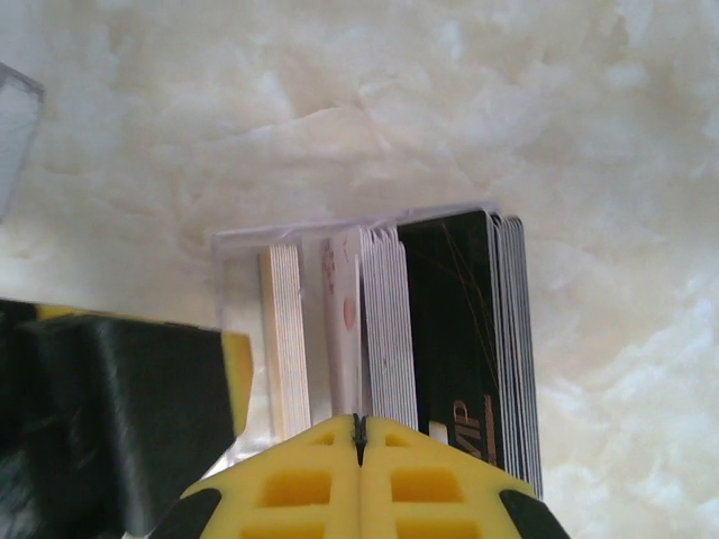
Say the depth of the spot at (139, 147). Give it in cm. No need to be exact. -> 21 centimetres
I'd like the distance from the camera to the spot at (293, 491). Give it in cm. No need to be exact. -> 7 centimetres
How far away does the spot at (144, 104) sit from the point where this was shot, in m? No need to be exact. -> 0.21 metres
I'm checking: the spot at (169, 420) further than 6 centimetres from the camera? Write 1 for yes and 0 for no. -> 1
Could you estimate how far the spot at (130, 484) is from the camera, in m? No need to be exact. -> 0.11 metres
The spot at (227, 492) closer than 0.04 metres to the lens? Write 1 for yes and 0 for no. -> 0
